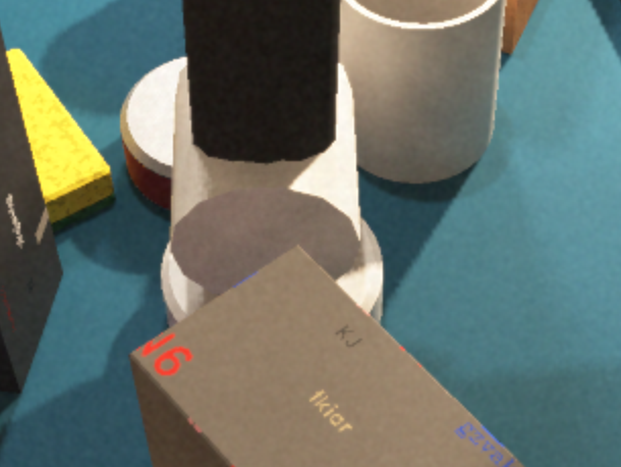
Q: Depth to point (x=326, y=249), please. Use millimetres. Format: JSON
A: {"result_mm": 656}
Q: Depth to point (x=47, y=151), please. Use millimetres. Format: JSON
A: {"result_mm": 789}
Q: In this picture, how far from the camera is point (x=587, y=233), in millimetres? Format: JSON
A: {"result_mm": 783}
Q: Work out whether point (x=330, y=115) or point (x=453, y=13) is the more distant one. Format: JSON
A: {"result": "point (x=453, y=13)"}
